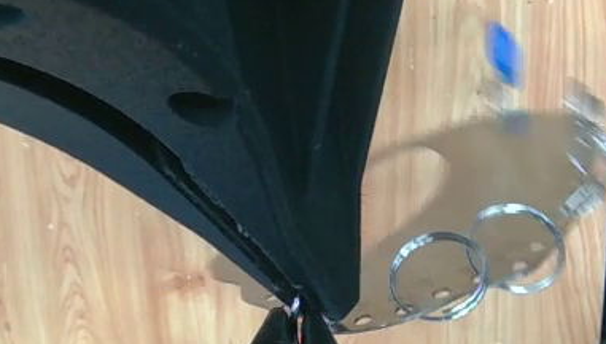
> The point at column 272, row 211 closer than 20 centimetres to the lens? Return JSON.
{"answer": true}
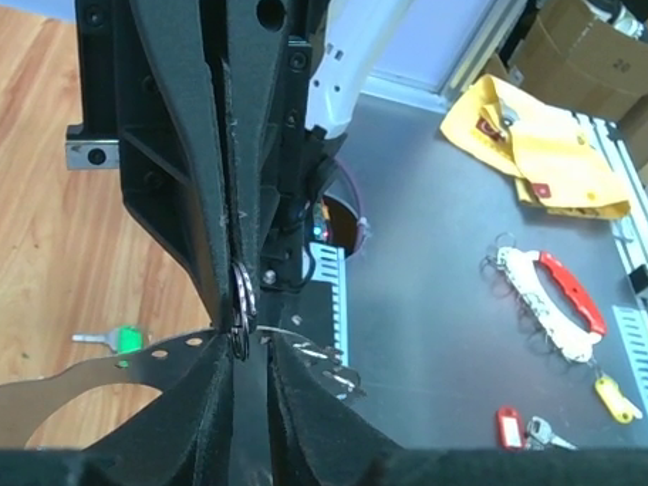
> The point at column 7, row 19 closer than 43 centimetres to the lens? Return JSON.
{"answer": false}
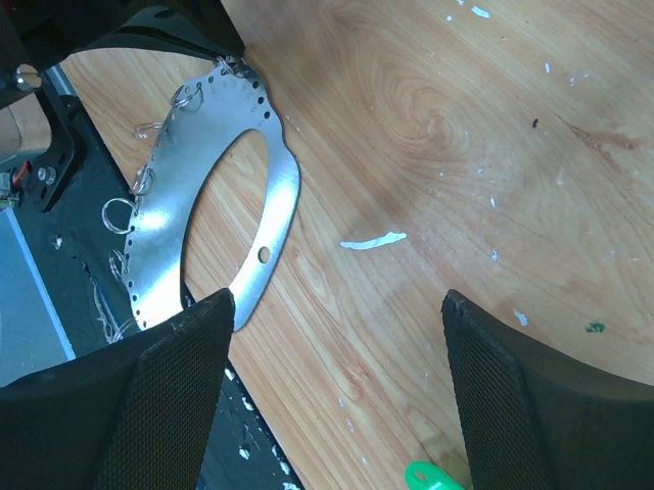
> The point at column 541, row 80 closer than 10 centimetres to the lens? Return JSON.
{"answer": false}
